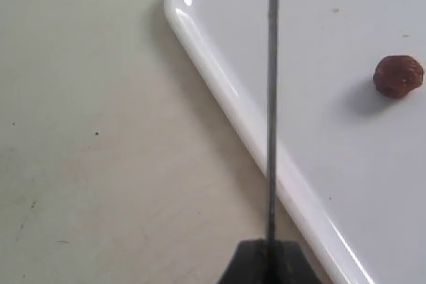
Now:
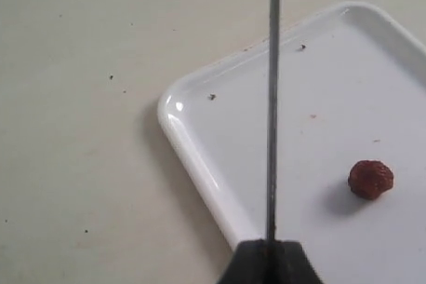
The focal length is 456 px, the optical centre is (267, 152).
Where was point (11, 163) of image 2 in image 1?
[14, 64]
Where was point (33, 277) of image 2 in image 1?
[44, 178]
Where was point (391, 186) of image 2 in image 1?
[420, 83]
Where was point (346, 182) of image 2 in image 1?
[371, 79]
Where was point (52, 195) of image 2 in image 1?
[58, 97]
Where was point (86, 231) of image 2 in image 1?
[96, 133]
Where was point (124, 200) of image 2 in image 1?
[133, 102]
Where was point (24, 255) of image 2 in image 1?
[34, 158]
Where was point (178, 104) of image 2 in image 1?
out of view
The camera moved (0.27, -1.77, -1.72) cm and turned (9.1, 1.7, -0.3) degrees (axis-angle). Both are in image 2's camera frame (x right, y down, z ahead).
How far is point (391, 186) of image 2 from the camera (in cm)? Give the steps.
Same point in image 1: (420, 83)
Lens distortion: small
Corrected for the turn = (420, 83) rotated by (-9.1, -1.7, 0.3) degrees = (404, 157)
Disparity in y = 157 - 186 = -29 px
Pixels from centre = 157 - 152 = 5 px
Depth = (focal length · move down - pixels from centre · move ahead) / disparity = (456 · (-1.77) - 5 · (-1.72)) / (-29) = (-807.12 - (-8.6)) / (-29) = -798.52 / (-29) = 27.5 cm
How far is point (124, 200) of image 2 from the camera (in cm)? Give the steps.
Same point in image 1: (133, 102)
Lens distortion: small
Corrected for the turn = (133, 102) rotated by (-9.1, -1.7, 0.3) degrees = (119, 174)
Disparity in y = 174 - 200 = -26 px
Pixels from centre = 174 - 152 = 22 px
Depth = (focal length · move down - pixels from centre · move ahead) / disparity = (456 · (-1.77) - 22 · (-1.72)) / (-26) = (-807.12 - (-37.84)) / (-26) = -769.28 / (-26) = 29.6 cm
